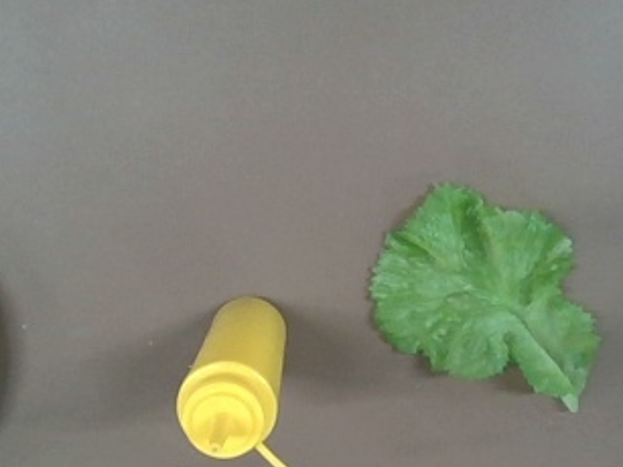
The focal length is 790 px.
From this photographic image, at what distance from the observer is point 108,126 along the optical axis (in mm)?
478

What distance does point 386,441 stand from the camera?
0.515m

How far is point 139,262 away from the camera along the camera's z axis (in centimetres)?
49.3

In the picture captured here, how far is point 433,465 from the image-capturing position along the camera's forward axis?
20.38 inches

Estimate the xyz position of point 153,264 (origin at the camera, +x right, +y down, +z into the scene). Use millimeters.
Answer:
(-99, 20, 493)

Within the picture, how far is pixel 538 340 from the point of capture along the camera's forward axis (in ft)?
1.631

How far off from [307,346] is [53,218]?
0.582 ft

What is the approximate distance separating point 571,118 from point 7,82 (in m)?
0.337

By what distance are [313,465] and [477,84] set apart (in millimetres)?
266

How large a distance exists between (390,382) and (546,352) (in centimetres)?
10.2

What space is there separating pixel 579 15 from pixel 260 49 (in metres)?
0.187

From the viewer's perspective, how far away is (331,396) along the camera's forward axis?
20.05 inches

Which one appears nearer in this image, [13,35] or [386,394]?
[13,35]

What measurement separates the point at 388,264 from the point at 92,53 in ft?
0.713

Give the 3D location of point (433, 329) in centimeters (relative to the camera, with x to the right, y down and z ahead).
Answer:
(7.7, 6.1, 49.2)

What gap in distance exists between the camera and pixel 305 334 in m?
0.501

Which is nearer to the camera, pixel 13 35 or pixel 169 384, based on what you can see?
pixel 13 35

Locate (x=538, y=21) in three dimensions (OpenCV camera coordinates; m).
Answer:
(0.133, -0.123, 0.468)

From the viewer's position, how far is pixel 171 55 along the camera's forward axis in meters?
0.471

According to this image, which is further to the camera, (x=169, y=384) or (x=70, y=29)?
(x=169, y=384)

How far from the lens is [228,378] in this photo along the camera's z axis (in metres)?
0.362
